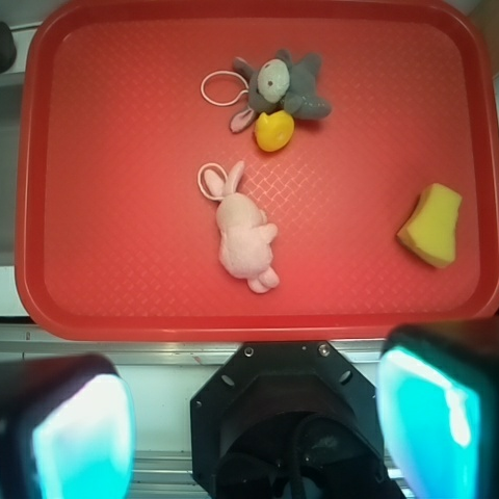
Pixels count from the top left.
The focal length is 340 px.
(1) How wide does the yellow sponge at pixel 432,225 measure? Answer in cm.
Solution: 4.0 centimeters
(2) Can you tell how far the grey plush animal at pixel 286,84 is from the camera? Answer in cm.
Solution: 25.4 centimeters
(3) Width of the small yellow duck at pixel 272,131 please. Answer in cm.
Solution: 3.3 centimeters
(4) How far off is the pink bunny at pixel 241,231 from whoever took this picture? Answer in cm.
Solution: 25.3 centimeters
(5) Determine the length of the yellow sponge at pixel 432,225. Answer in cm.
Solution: 6.1 centimeters
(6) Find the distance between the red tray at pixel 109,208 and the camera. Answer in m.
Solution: 0.282 meters
